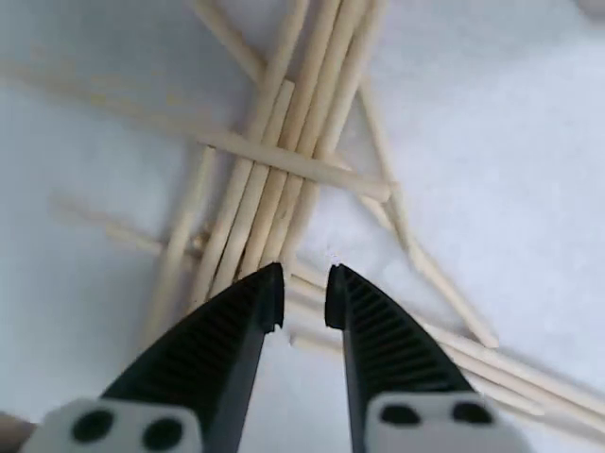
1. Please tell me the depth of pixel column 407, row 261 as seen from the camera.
152 mm.
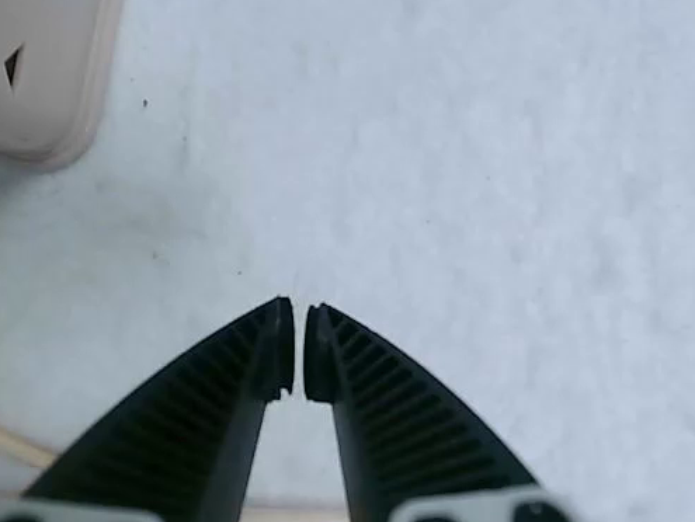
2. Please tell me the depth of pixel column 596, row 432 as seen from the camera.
192 mm.
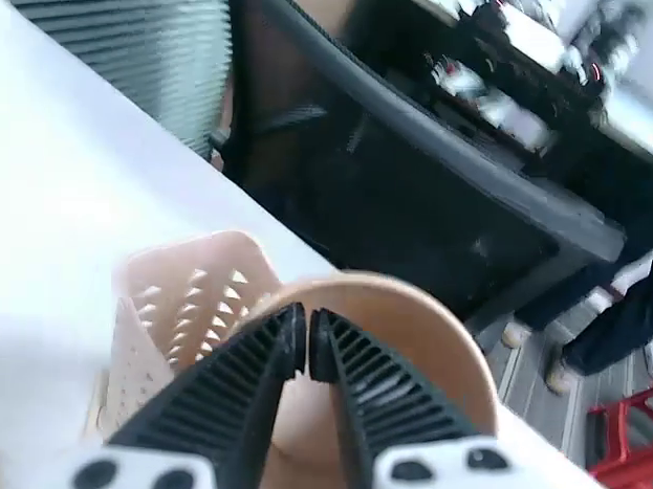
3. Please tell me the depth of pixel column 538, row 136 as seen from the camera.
1166 mm.
